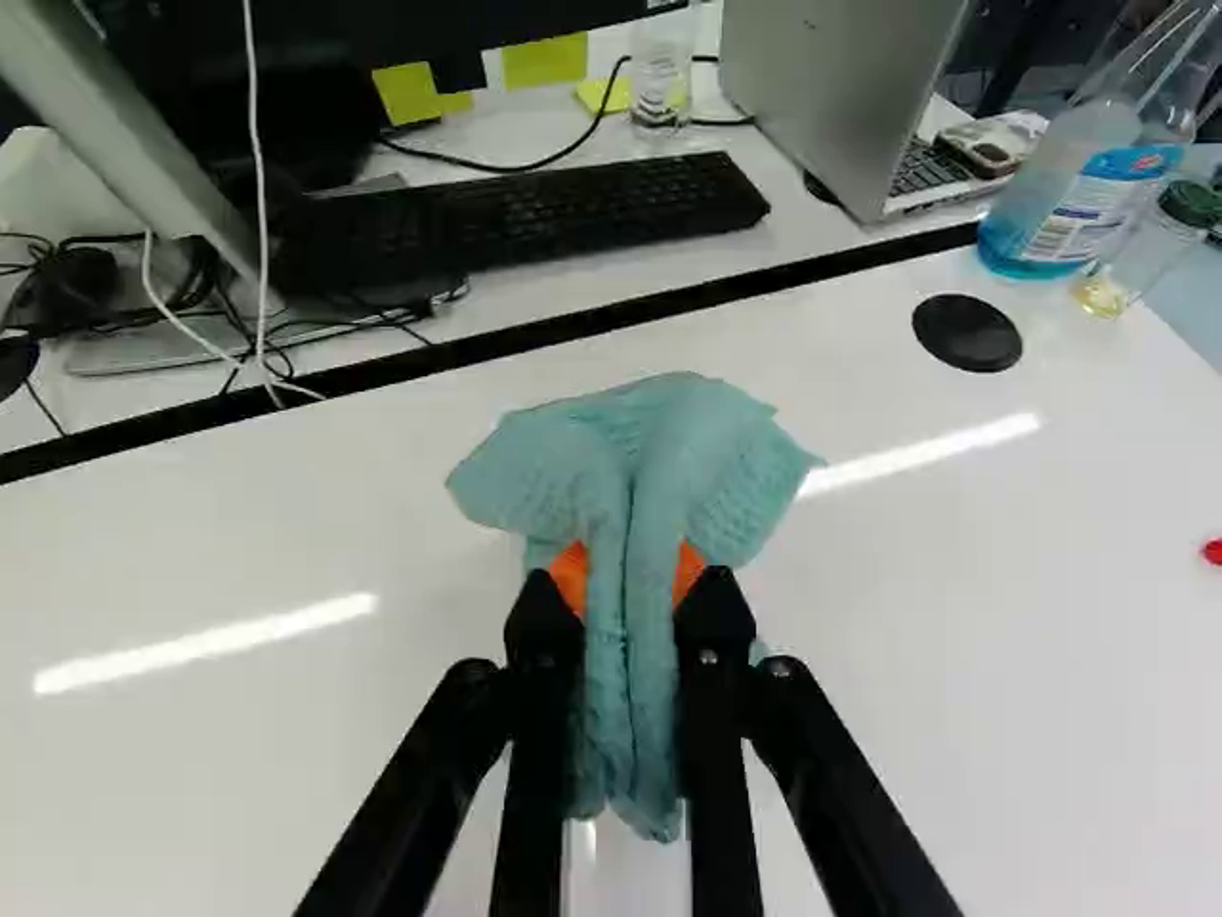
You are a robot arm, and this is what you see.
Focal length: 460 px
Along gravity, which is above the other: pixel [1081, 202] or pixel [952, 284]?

pixel [1081, 202]

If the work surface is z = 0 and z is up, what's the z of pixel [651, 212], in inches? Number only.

1.2

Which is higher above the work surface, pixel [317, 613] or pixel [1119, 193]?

pixel [1119, 193]

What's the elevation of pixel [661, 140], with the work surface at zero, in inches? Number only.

0.8

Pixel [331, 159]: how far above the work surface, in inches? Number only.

1.1

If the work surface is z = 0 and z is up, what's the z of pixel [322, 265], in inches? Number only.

1.5

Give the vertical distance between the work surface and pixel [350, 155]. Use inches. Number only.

0.9

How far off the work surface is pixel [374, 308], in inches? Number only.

0.7

